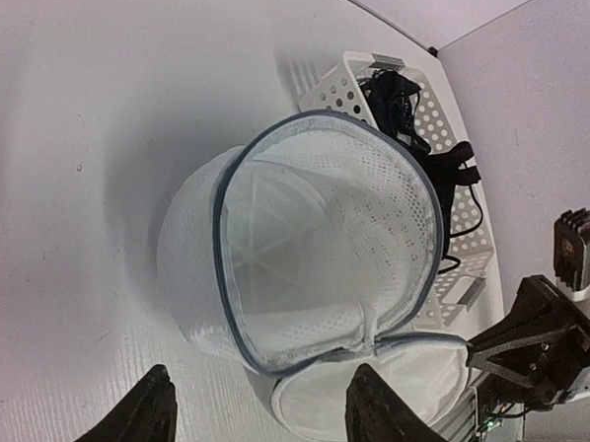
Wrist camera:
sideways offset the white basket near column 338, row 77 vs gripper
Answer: 7.0 cm to the right.
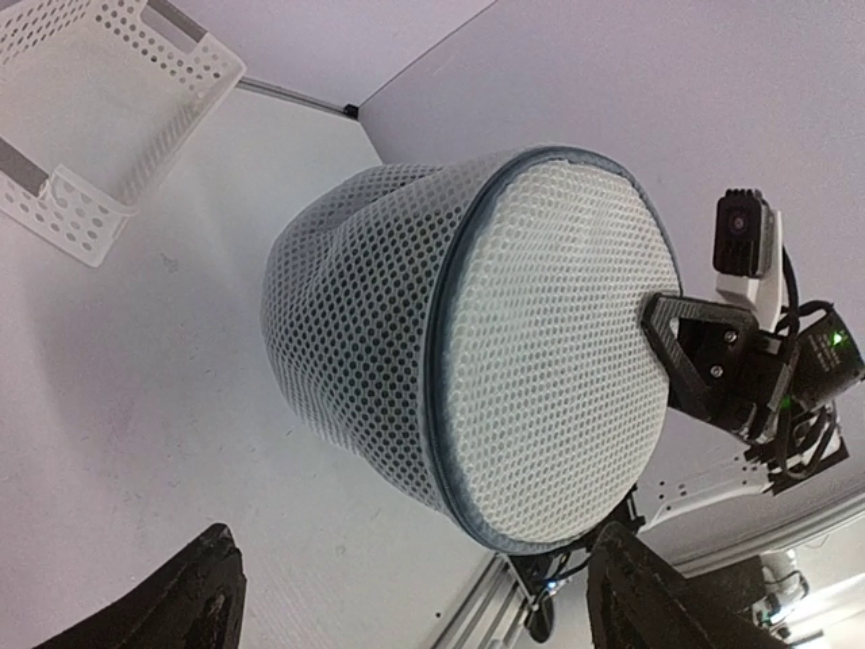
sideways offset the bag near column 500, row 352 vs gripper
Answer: 2.7 cm to the right.
